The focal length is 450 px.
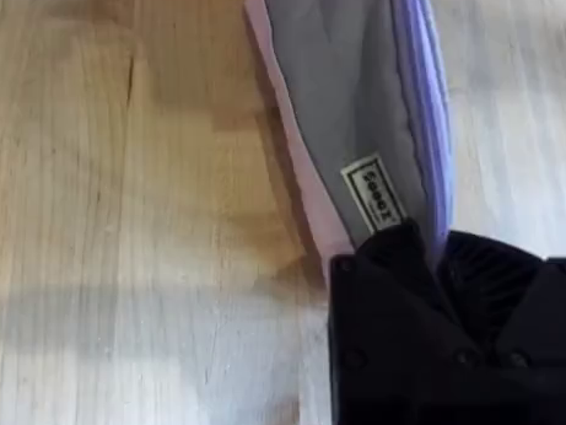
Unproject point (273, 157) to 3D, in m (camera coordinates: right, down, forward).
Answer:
(-0.006, -0.033, 0.270)

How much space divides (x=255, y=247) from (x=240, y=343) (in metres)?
0.052

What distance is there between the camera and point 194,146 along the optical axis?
0.854 ft

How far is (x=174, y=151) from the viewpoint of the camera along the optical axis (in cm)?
25.7

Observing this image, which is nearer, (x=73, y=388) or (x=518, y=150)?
(x=73, y=388)

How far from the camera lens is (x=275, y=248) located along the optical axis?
0.256 metres

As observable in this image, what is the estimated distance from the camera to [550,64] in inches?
13.68

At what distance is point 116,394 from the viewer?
220 millimetres

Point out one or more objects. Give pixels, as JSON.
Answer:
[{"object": "small sewn label", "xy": [375, 193]}]

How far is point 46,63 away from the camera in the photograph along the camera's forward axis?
0.834 ft

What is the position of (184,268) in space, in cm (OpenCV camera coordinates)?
(-5.1, 3.0, 24.2)

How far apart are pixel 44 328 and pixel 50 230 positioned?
1.87 inches

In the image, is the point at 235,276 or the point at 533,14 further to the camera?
the point at 533,14

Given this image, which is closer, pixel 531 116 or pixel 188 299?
pixel 188 299

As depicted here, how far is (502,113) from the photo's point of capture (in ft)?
1.057

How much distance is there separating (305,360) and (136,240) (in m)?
0.110

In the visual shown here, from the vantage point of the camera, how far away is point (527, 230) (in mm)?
299

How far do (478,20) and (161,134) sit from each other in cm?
26.0
